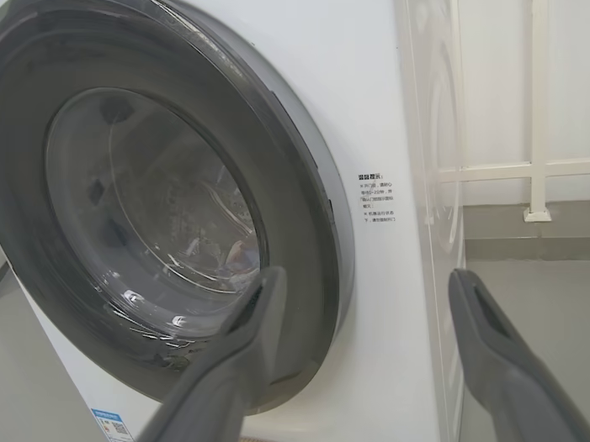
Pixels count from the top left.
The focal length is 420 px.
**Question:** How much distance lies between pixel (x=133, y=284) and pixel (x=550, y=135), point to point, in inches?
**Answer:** 39.8in

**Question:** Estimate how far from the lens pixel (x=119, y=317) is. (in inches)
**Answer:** 21.6in

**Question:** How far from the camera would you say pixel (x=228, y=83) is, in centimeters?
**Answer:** 32.0cm

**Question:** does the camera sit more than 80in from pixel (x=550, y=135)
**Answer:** No

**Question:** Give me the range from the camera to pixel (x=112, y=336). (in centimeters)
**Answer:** 54.7cm

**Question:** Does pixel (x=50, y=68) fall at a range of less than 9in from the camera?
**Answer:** No

